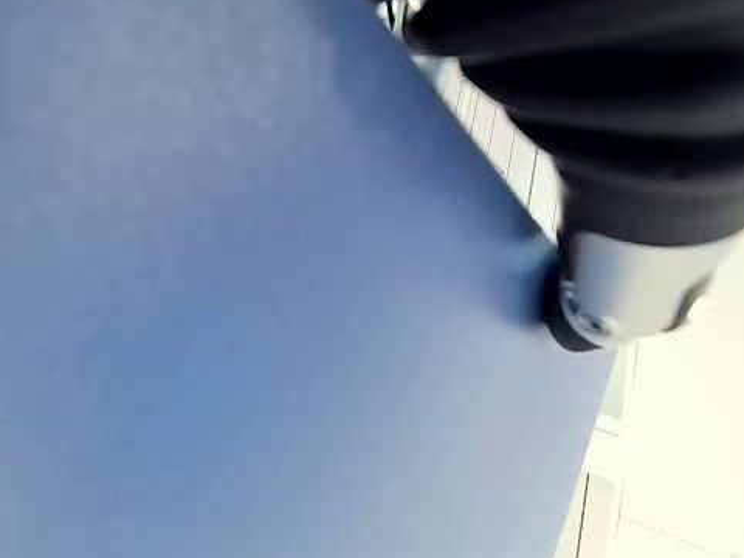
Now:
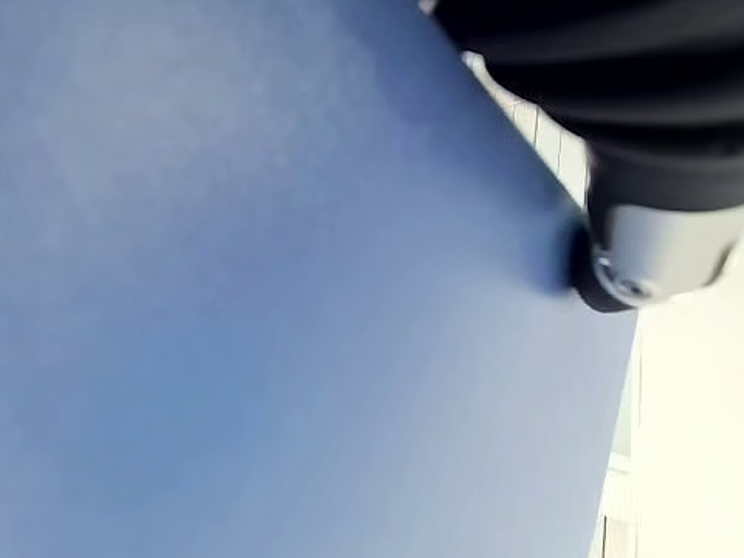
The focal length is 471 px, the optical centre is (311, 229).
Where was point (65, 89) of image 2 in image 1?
out of view
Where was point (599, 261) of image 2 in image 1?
on the gripper
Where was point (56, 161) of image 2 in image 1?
out of view
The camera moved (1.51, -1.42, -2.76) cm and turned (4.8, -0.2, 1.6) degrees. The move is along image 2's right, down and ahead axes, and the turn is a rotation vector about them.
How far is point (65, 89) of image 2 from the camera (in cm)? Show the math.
Match in image 1: out of view, so can't triangulate
Depth: about 4.4 cm
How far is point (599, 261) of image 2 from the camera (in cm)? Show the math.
Match in image 1: it moves with the camera, so can't triangulate
Depth: about 8.0 cm
